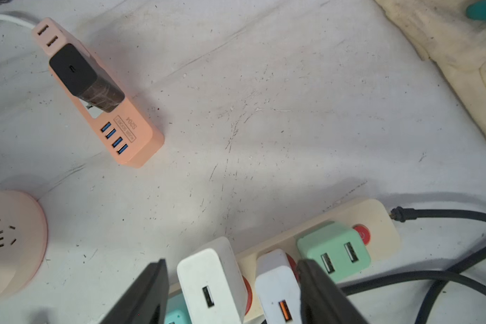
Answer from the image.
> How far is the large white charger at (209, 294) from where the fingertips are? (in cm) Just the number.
8.9
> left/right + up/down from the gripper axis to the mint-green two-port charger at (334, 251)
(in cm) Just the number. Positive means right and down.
(7.4, 5.4)
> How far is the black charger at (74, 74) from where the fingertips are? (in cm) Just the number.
21.7
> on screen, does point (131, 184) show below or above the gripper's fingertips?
above
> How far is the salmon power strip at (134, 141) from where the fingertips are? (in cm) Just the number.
19.3
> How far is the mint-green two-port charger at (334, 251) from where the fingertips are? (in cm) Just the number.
10.8
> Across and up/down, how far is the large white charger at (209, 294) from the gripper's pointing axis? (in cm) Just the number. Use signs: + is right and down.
(-1.5, 7.8)
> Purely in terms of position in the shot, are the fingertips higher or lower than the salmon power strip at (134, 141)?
lower
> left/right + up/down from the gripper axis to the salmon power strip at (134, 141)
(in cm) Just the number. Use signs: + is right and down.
(-10.3, 2.6)
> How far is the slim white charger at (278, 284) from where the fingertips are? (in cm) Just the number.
9.0
